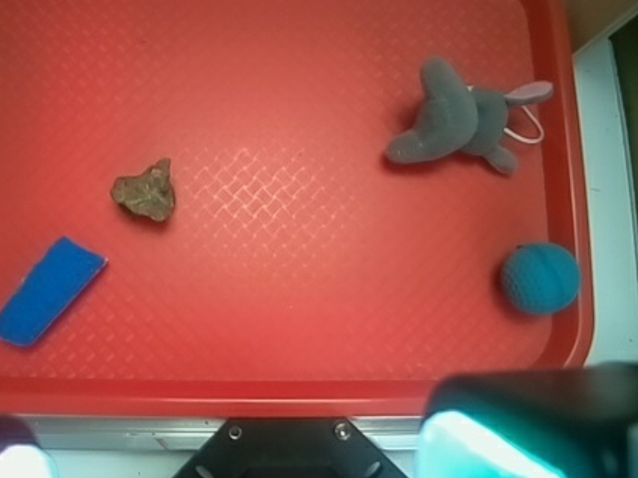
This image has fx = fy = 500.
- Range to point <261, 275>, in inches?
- approx. 11.5 inches
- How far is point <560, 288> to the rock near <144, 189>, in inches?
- approx. 9.5 inches
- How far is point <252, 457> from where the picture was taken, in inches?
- approx. 10.4 inches
